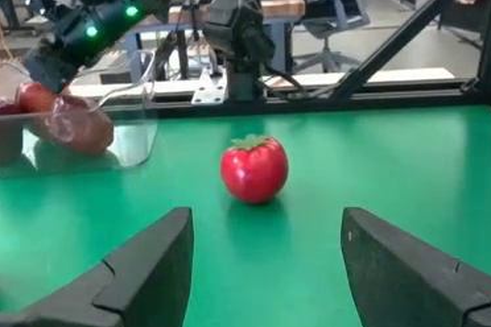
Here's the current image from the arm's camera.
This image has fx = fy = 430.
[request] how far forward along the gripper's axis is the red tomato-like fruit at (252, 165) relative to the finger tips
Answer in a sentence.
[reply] Moving straight along its axis, the tool tip reaches the level of the red tomato-like fruit at (252, 165) after 11.4 inches.
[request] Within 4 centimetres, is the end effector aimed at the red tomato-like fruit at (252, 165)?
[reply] Nope.
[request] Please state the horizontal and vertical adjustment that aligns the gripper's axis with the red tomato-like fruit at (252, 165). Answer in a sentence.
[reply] To line the gripper up with the red tomato-like fruit at (252, 165) in its own frame, it should move 0.3 inches to the right and 3.8 inches down.
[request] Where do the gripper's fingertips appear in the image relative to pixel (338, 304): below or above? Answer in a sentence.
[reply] The gripper's fingertips appear above pixel (338, 304) in the image.
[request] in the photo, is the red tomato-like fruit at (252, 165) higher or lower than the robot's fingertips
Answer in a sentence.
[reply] The red tomato-like fruit at (252, 165) is higher in the photo.
